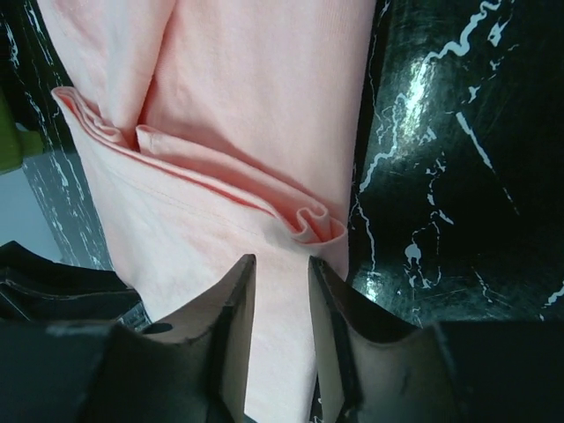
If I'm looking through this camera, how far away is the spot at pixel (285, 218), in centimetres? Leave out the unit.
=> 14.5
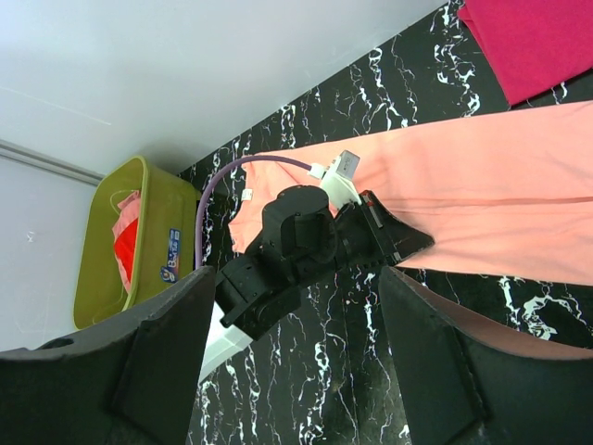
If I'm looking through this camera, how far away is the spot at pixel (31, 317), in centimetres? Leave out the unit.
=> 77.7
